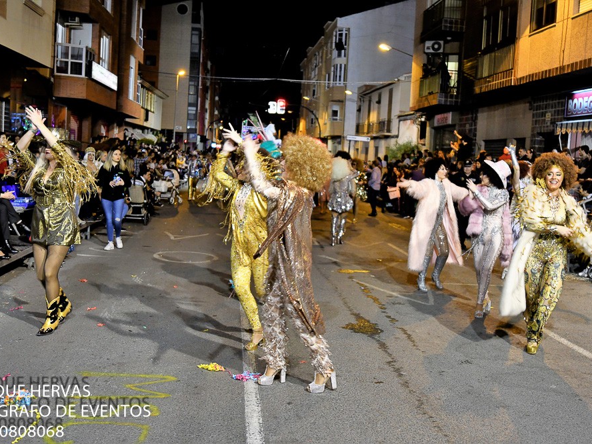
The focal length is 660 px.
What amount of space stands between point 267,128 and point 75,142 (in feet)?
6.90

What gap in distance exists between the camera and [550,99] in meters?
21.2

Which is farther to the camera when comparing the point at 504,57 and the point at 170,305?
the point at 504,57

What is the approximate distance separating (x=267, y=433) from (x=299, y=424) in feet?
0.94

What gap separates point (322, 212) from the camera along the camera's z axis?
23883 mm

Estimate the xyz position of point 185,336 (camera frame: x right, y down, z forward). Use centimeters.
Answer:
(-115, 118, 684)

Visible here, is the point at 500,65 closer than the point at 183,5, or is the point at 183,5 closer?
the point at 500,65

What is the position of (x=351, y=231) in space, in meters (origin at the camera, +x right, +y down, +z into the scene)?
(1.50, 0.25, 18.22)

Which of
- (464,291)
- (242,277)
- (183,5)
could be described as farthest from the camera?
(183,5)

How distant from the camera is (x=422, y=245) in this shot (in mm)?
9828

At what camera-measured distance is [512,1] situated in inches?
927

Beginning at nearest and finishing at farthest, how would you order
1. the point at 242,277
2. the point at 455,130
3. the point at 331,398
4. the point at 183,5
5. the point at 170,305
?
the point at 331,398 < the point at 242,277 < the point at 170,305 < the point at 455,130 < the point at 183,5

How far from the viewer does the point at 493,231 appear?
8372 mm

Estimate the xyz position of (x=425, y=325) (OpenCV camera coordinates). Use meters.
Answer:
(1.52, 1.22, 7.84)

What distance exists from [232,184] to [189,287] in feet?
8.70

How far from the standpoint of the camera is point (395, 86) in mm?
46274

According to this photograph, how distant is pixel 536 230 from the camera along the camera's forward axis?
690 cm

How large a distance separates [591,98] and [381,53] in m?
45.6

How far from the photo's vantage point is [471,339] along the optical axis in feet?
24.1

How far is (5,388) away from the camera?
16.3 ft

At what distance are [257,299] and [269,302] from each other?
349 cm

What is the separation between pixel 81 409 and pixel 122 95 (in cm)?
3198
